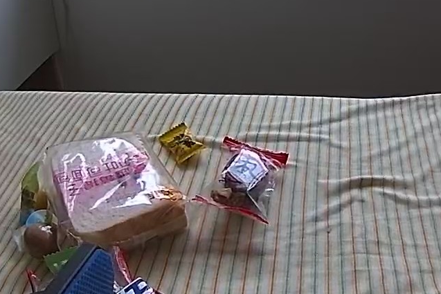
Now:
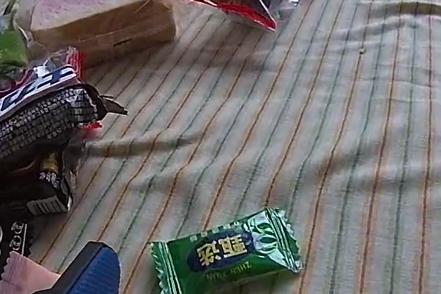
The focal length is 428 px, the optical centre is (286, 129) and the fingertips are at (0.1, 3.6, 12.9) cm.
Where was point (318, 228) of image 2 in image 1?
out of view
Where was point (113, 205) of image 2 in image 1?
out of view
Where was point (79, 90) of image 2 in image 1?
out of view
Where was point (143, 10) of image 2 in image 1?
[166, 215]
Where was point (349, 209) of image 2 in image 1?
out of view
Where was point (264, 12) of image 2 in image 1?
[257, 210]
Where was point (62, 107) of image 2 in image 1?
out of view
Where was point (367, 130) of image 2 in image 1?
out of view
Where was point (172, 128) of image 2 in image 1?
out of view
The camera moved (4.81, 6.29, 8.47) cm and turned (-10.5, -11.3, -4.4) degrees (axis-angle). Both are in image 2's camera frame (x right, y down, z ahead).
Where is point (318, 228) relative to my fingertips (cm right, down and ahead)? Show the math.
Match in image 1: out of view, so can't triangulate
Depth: about 14.0 cm
Right of the camera = (x - centre x) * depth / focal length = (318 - 286) * 14.0 / 428 = 1.0 cm
Down from the camera = (y - centre y) * depth / focal length = (228 - 129) * 14.0 / 428 = 3.2 cm
Offset = (right, down, depth) - fingertips = (1.0, 3.2, 14.0) - (0.1, 3.6, 12.9) = (0.9, -0.4, 1.1) cm
Is that point where the fingertips would close? maybe
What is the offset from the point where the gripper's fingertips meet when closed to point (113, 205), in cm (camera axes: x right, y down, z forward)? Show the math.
Match in image 1: out of view, so can't triangulate
Depth: about 14.9 cm
Right of the camera: about -6.5 cm
Down from the camera: about 2.9 cm
Offset = (right, down, depth) - fingertips = (-6.5, 2.9, 14.9) - (0.1, 3.6, 12.9) = (-6.6, -0.7, 2.0) cm
Is that point where the fingertips would close? no
